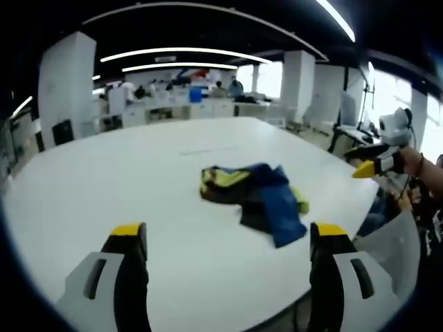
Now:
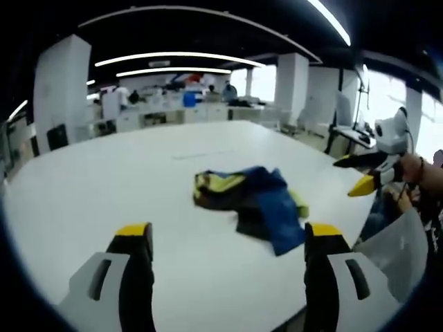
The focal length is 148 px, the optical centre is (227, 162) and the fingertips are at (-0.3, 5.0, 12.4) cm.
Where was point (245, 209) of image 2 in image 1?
[249, 203]
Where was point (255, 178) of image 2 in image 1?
[259, 174]
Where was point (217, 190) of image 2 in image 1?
[223, 185]
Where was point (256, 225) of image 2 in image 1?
[259, 219]
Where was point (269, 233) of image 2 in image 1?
[271, 226]
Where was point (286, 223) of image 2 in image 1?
[287, 218]
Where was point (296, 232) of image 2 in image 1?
[296, 226]
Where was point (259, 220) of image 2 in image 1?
[261, 214]
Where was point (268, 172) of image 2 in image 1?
[272, 169]
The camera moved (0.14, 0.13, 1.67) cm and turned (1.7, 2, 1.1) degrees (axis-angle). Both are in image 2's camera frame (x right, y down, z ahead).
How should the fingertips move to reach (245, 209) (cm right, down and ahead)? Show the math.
Match in image 1: (249, 203)
Lens distortion: small
Without the rotation = (249, 203) rotated by (-1.7, -2, -1.1) degrees = (245, 207)
Disparity in y = 207 − 209 = -2 px, too small to triangulate
Estimated depth ≈ 28.8 cm
Right of the camera ≈ 3.8 cm
Down from the camera ≈ 9.6 cm
From the fingertips = (right, down, depth) − fingertips = (3.8, 9.6, 28.8) − (-0.3, 5.0, 12.4) = (4.1, 4.6, 16.4) cm
Between the fingers? no
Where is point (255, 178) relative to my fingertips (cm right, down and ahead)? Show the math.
Match in image 1: (259, 174)
Lens distortion: small
Without the rotation = (259, 174) rotated by (-1.7, -2, -1.1) degrees = (254, 178)
Disparity in x = 254 − 255 = -1 px, too small to triangulate
Estimated depth ≈ 34.0 cm
Right of the camera ≈ 6.7 cm
Down from the camera ≈ 3.6 cm
From the fingertips = (right, down, depth) − fingertips = (6.7, 3.6, 34.0) − (-0.3, 5.0, 12.4) = (7.0, -1.4, 21.6) cm
Between the fingers? no
